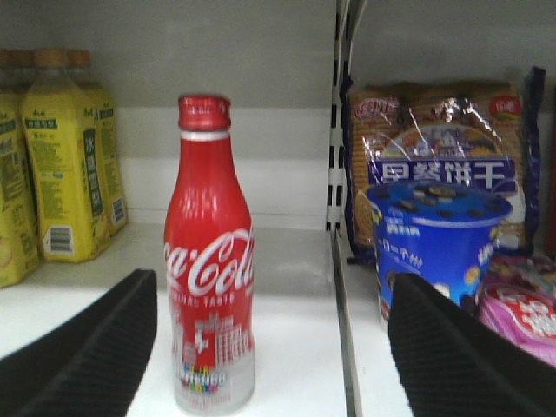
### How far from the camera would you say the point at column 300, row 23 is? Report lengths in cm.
That's 48.4 centimeters.

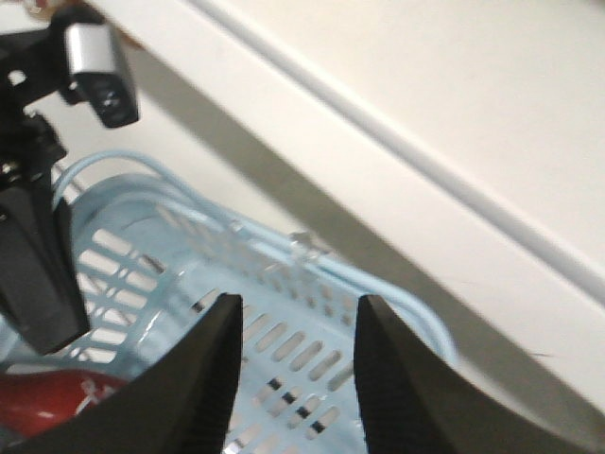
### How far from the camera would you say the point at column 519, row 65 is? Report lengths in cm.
That's 20.7 centimeters.

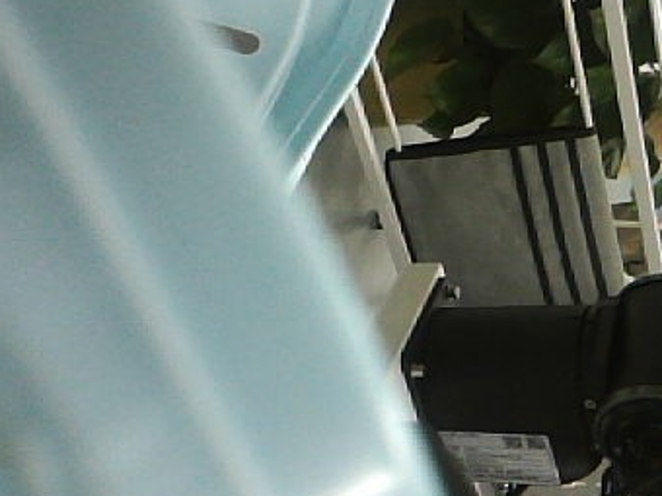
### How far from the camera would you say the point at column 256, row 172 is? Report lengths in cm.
That's 6.8 centimeters.

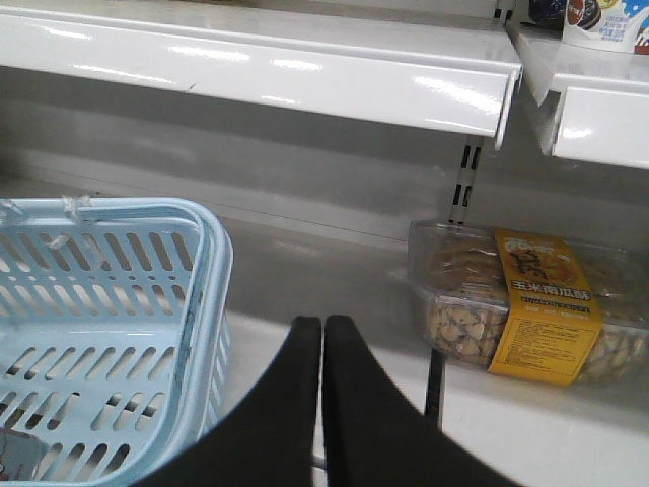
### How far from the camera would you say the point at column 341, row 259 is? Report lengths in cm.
That's 64.7 centimeters.

